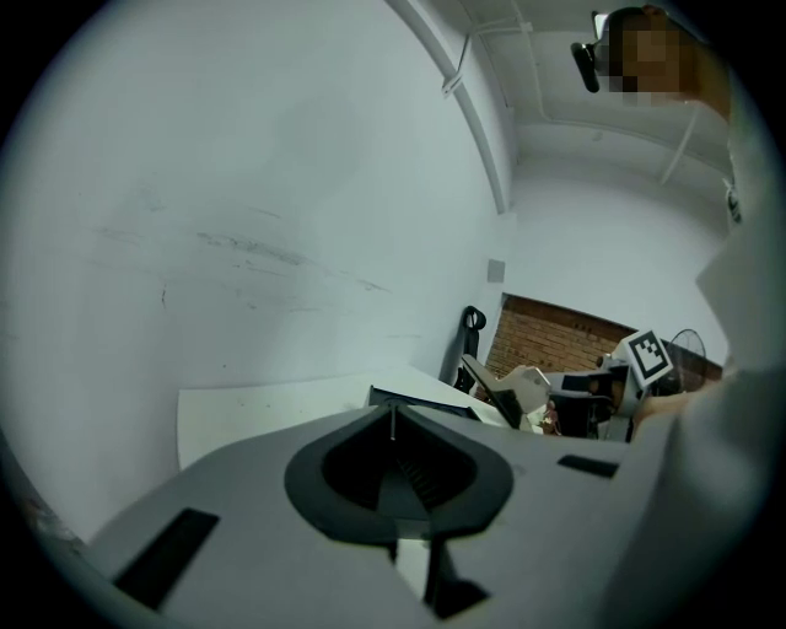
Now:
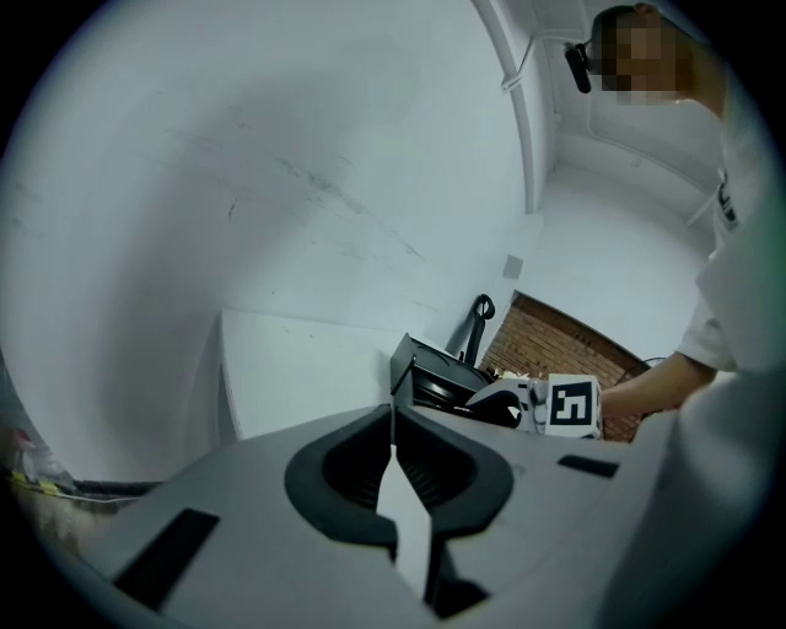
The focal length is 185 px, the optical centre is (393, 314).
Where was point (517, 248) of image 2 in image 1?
[496, 251]
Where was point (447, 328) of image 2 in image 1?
[437, 349]
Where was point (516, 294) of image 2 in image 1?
[505, 296]
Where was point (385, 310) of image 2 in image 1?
[356, 353]
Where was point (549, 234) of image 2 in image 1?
[526, 229]
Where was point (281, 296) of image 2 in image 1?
[235, 367]
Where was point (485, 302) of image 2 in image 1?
[473, 313]
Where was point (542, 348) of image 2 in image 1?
[542, 345]
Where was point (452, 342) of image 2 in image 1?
[447, 360]
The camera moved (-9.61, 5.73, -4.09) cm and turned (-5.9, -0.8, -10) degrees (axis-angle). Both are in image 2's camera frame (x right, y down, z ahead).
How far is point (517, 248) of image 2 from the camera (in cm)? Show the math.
In image 1: (496, 251)
Lens distortion: too large to triangulate
Estimated depth: about 151.0 cm
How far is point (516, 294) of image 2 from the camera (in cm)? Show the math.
In image 1: (505, 296)
Lens distortion: too large to triangulate
Estimated depth: about 173.2 cm
